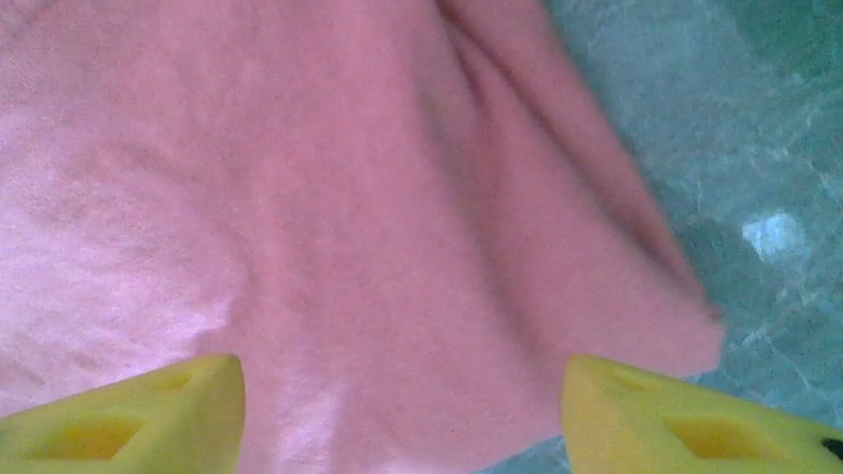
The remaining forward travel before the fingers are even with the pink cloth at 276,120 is 9 centimetres.
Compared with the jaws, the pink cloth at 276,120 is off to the left.
